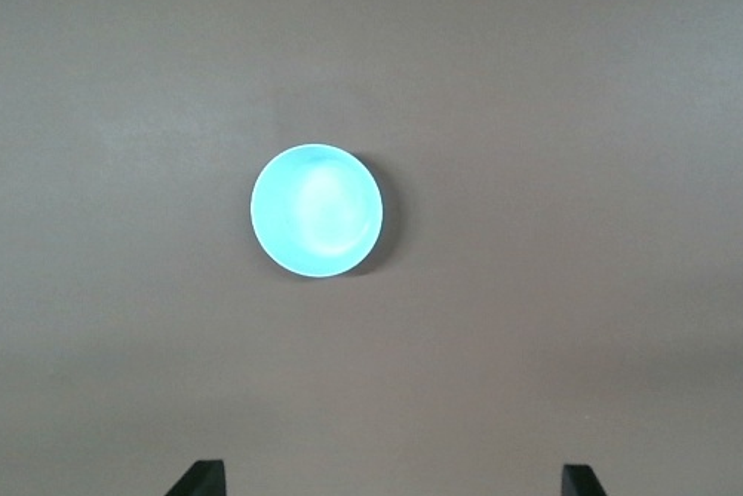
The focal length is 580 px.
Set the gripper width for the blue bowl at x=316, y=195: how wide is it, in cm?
12.1 cm
